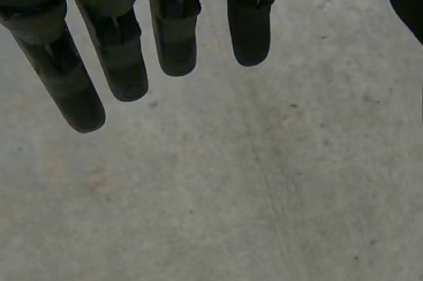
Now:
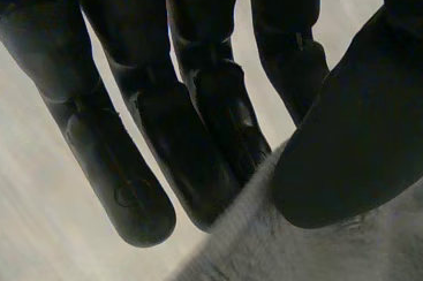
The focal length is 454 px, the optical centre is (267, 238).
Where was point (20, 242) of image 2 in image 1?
out of view
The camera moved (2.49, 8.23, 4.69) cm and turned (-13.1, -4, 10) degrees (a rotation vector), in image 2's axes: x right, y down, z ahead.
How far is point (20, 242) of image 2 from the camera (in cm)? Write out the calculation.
Match in image 1: out of view, so can't triangulate
Estimated depth ≈ 66.0 cm
